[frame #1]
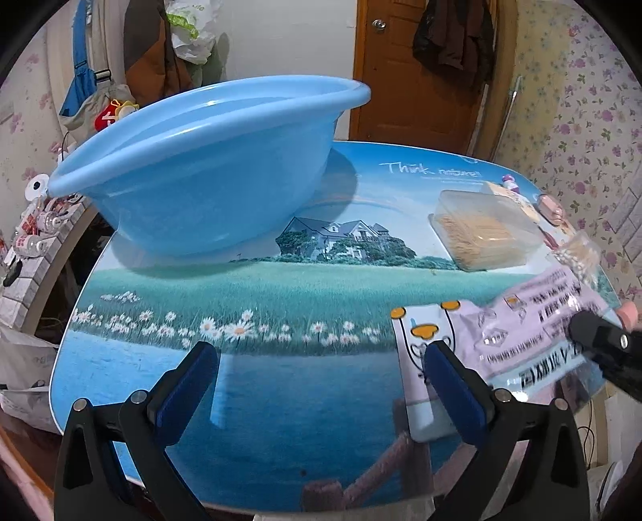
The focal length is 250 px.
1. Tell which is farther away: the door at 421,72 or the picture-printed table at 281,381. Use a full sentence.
Between the door at 421,72 and the picture-printed table at 281,381, the greater distance from the camera belongs to the door.
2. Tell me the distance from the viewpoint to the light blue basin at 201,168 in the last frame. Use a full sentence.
The distance from the camera to the light blue basin at 201,168 in the last frame is 0.090 meters.
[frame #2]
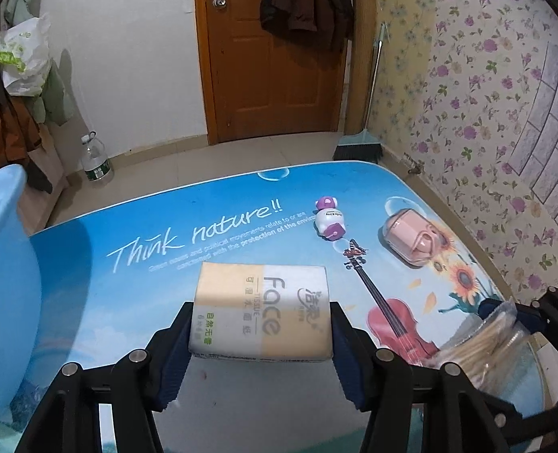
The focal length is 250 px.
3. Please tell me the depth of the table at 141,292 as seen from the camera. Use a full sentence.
Measured from the camera, the table at 141,292 is 0.148 meters away.
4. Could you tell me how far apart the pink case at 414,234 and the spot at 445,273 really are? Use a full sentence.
Taking depth into account, the pink case at 414,234 and the spot at 445,273 are 0.050 meters apart.
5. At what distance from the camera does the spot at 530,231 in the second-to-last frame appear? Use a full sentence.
The spot at 530,231 in the second-to-last frame lies at roughly 0.178 meters from the camera.
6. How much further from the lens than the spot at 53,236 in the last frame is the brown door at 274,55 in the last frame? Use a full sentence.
Relative to the camera, the brown door at 274,55 in the last frame is deeper than the spot at 53,236 in the last frame by 0.996 meters.
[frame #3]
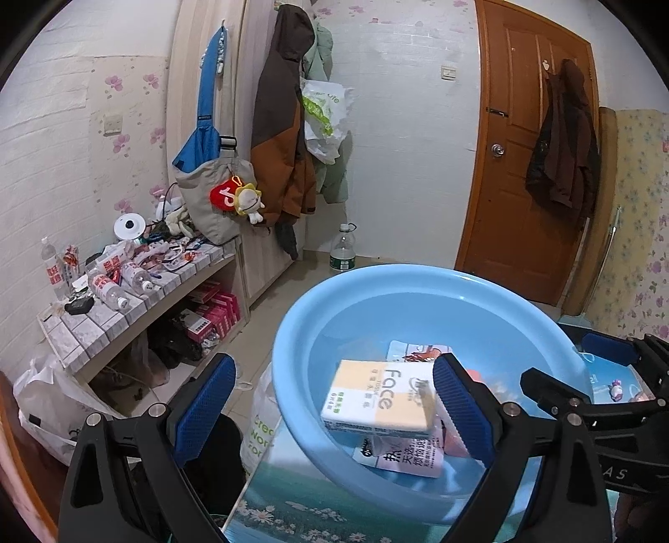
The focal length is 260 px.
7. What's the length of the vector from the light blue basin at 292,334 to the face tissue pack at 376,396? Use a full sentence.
The vector from the light blue basin at 292,334 to the face tissue pack at 376,396 has a length of 0.071 meters.
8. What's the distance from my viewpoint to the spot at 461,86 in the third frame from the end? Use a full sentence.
The spot at 461,86 in the third frame from the end sits 1.064 meters from the camera.
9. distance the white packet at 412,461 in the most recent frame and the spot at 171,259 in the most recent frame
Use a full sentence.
Measured point to point, the white packet at 412,461 in the most recent frame and the spot at 171,259 in the most recent frame are 0.856 meters apart.
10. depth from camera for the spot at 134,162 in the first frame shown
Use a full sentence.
The spot at 134,162 in the first frame shown sits 0.067 meters from the camera.
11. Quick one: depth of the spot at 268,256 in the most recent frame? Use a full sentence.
Relative to the camera, the spot at 268,256 in the most recent frame sits at a depth of 1.227 meters.
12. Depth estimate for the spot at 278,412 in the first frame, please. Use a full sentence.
The z-distance from the camera to the spot at 278,412 in the first frame is 0.101 meters.
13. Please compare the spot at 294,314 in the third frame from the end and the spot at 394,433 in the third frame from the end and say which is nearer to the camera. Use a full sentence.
Of the two, the spot at 294,314 in the third frame from the end and the spot at 394,433 in the third frame from the end, the one nearest the camera is the spot at 394,433 in the third frame from the end.
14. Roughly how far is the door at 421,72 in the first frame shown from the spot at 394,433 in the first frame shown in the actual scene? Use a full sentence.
The Euclidean distance from the door at 421,72 in the first frame shown to the spot at 394,433 in the first frame shown measures 1.710 meters.
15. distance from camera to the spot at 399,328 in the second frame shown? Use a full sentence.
The depth of the spot at 399,328 in the second frame shown is 0.137 meters.
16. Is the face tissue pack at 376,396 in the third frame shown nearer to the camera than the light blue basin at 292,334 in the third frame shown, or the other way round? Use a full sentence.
Of the face tissue pack at 376,396 in the third frame shown and the light blue basin at 292,334 in the third frame shown, the one nearer the lens is the face tissue pack.
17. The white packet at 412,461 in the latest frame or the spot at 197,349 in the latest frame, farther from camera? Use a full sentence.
For the white packet at 412,461 in the latest frame versus the spot at 197,349 in the latest frame, the deeper object is the spot at 197,349 in the latest frame.
